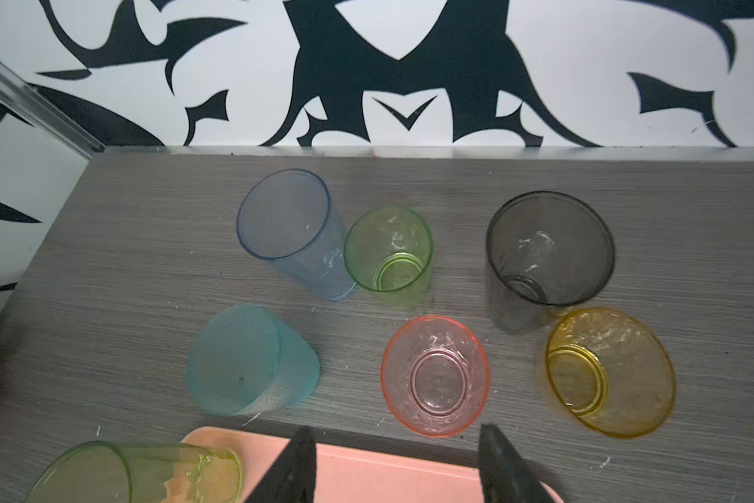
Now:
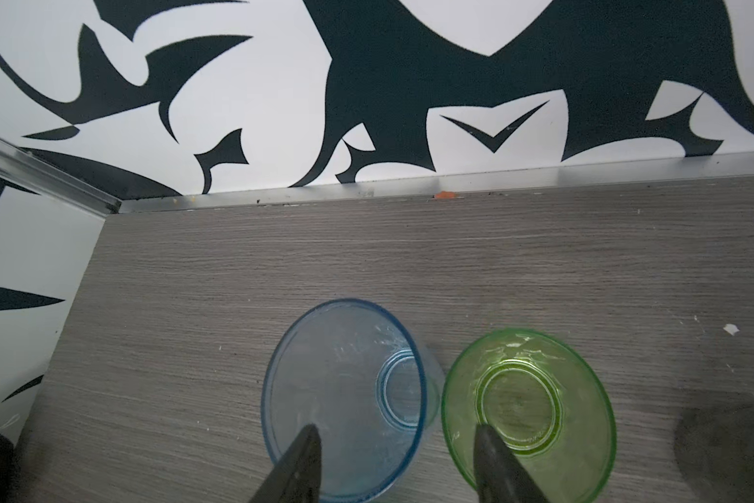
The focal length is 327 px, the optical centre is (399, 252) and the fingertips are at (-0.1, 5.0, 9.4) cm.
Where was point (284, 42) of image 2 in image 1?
[268, 32]
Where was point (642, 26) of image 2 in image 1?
[479, 54]
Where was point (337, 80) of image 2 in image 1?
[302, 62]
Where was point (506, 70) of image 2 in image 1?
[409, 70]
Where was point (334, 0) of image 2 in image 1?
[304, 9]
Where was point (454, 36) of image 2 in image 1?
[377, 44]
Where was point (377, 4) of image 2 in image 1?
[331, 16]
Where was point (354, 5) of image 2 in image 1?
[317, 15]
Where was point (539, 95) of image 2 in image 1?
[431, 90]
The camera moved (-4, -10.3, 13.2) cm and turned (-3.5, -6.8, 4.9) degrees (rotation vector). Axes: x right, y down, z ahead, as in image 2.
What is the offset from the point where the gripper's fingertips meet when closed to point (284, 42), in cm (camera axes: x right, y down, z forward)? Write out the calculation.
In image 1: (268, 32)
Lens distortion: small, but non-square pixels can throw off triangulation
Depth: about 24.4 cm
Right of the camera: about -8.6 cm
Down from the camera: about -14.7 cm
Offset = (right, down, depth) - fingertips = (-8.6, -14.7, 24.4) - (-0.1, 5.0, 9.4) = (-8.5, -19.7, 15.0) cm
Between the fingers? no
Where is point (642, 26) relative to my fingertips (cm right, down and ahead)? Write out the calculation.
In image 1: (479, 54)
Lens distortion: small
With the camera's turn undone = (479, 54) rotated by (3.5, 6.8, -4.9) degrees = (506, 10)
Shift in x = 506 - 642 = -136 px
Pixels from centre = 506 - 399 = 107 px
Depth = (focal length * move right - pixels from centre * move ahead) / shift = (327 * (-4) - 107 * 13.2) / (-136) = (-1308 - 1412.4) / (-136) = -2720.4 / (-136) = 20.0 cm
Right of the camera: about 15.0 cm
Down from the camera: about -13.0 cm
Offset = (right, down, depth) - fingertips = (15.0, -13.0, 20.0) - (-0.1, 5.0, 9.4) = (15.1, -18.0, 10.6) cm
Between the fingers? no
